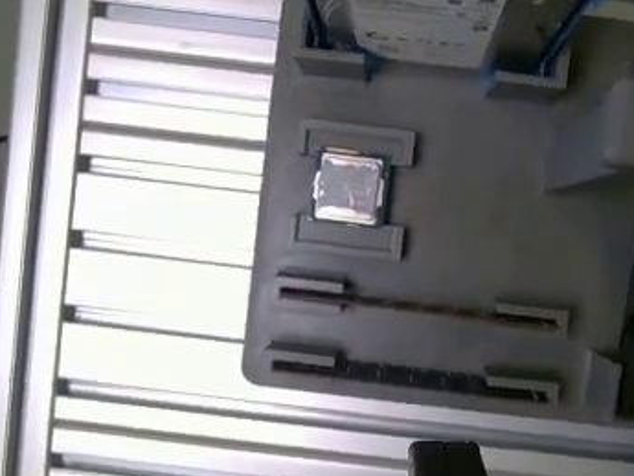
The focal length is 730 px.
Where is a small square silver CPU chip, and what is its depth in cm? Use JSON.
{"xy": [348, 181], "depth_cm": 35.3}
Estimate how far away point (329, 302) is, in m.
0.350
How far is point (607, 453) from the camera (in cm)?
38.2
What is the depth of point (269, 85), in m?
0.369
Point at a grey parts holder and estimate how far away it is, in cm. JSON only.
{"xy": [478, 302], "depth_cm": 36.8}
